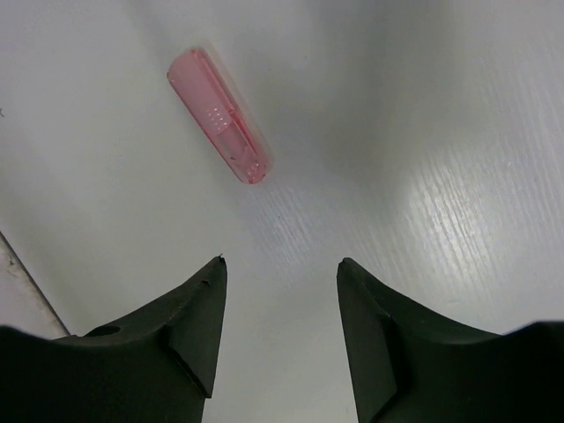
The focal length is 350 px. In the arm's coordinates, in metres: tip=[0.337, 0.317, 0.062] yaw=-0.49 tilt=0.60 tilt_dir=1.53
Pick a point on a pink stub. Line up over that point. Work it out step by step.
Pink stub: pixel (195, 78)
Where the gripper would land: (317, 213)
Gap right in the picture ≈ -0.071 m
Gap up in the picture ≈ 0.080 m
Picture right, in the arm's axes = (cos(yaw), sin(yaw)) = (cos(-0.49), sin(-0.49)) = (0.882, -0.471)
Picture up, in the arm's axes = (-sin(yaw), cos(yaw)) = (0.471, 0.882)
Move = gap right · picture right + gap up · picture up = -0.071 · (0.882, -0.471) + 0.080 · (0.471, 0.882) = (-0.025, 0.104) m
New position = tip + move = (0.337, 0.317) + (-0.025, 0.104) = (0.312, 0.421) m
Length of the move = √((-0.025)² + 0.104²) = 0.107 m
Lined up before moving (within 0.02 m)? 0.107 ≥ 0.02, so no
